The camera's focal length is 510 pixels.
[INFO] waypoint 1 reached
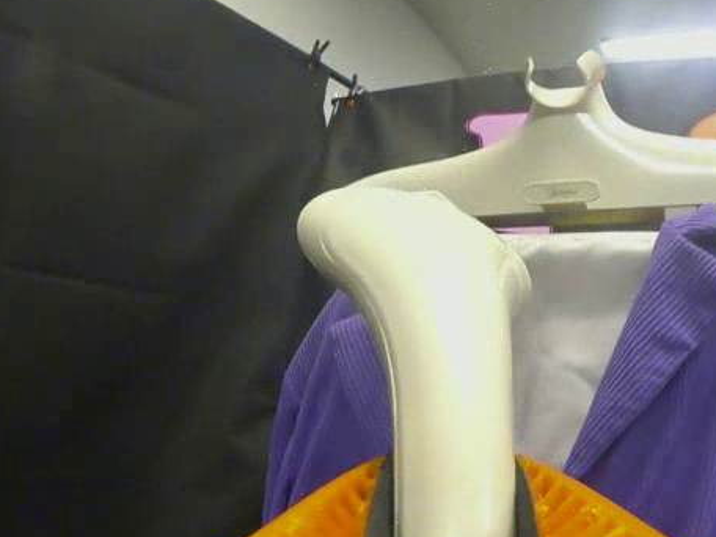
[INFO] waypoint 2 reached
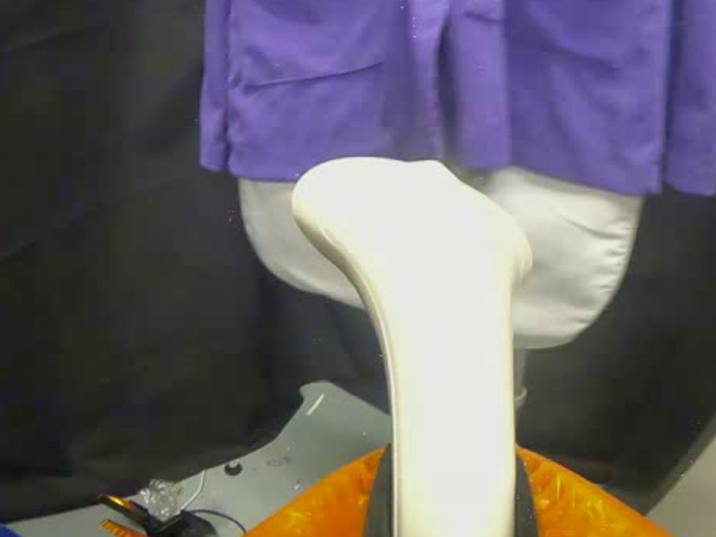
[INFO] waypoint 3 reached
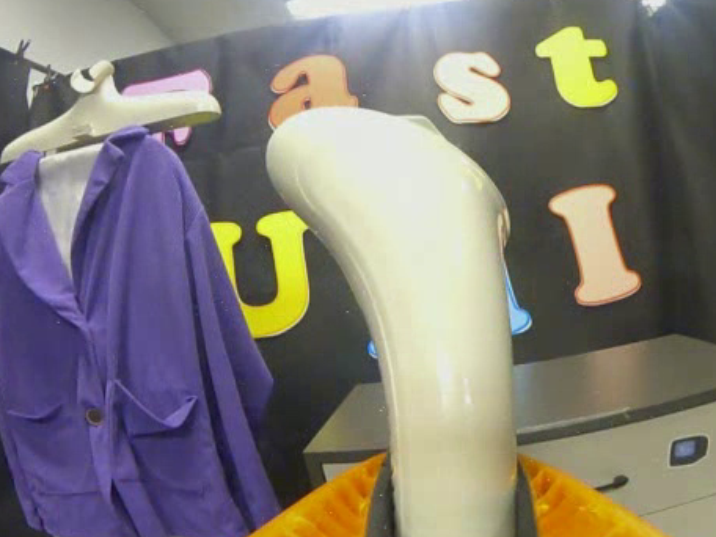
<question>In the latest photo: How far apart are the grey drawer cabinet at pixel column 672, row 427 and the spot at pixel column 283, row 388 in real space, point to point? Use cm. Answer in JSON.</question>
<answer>{"result_cm": 84.2}</answer>
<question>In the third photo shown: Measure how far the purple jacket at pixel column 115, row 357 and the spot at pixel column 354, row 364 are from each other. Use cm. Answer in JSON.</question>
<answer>{"result_cm": 63.4}</answer>
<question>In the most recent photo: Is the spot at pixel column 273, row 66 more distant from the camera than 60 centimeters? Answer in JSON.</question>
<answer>{"result": true}</answer>
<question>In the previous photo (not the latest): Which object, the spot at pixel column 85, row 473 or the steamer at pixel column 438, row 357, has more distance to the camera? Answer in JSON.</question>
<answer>{"result": "spot at pixel column 85, row 473"}</answer>
